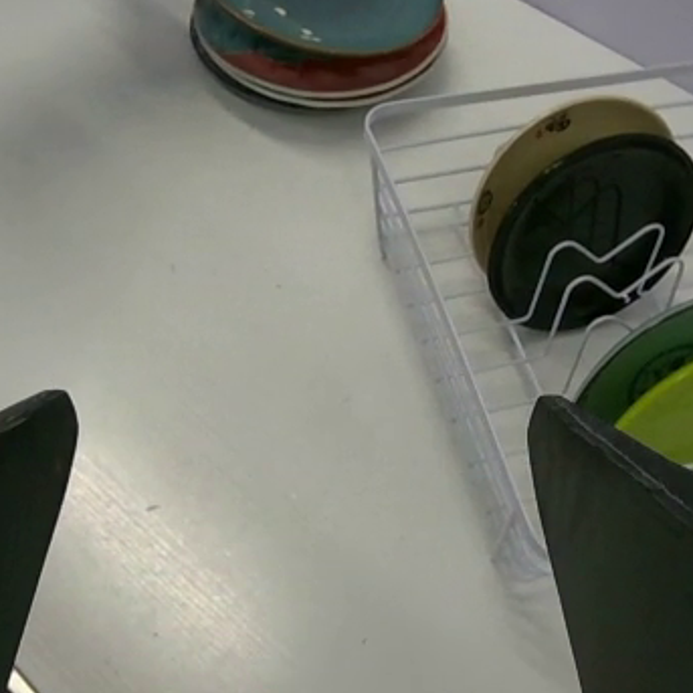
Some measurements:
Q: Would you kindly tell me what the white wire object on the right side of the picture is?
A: A dish rack
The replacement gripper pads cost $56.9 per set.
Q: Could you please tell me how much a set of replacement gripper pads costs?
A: $56.9
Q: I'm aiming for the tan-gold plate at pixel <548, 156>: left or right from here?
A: Right.
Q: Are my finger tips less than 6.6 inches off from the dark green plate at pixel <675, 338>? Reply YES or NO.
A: NO.
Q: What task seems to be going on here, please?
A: Moving plates between a rack and a stack
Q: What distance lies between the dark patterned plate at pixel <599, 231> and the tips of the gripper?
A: 15.7 inches.
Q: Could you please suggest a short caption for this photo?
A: Gripper above a white kitchen surface
